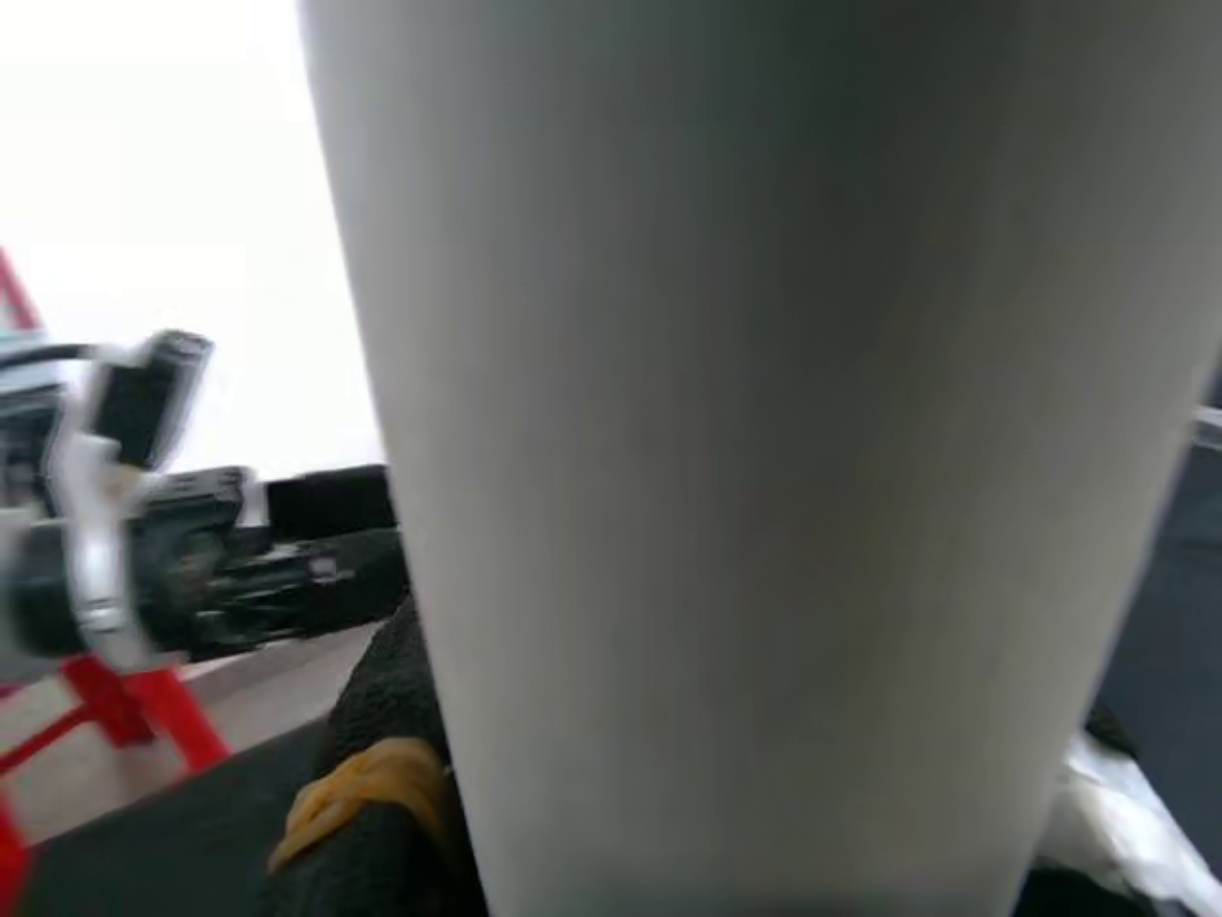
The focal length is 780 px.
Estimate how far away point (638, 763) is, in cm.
5.5
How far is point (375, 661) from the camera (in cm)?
7.4
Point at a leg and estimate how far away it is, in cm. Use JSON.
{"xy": [764, 442], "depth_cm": 4.5}
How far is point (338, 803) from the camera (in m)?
0.06
